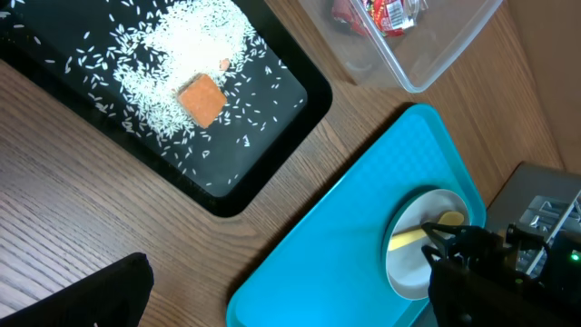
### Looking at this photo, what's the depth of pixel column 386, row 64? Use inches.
Maybe 11.4 in.

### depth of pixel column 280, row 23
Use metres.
Depth: 0.299 m.

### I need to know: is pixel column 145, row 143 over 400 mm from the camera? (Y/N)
N

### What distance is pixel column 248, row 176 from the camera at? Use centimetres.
About 34.0 cm from the camera.

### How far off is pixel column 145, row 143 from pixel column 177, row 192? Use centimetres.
About 6.0 cm, straight-line.

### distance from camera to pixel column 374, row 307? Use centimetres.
I'd estimate 46.9 cm.

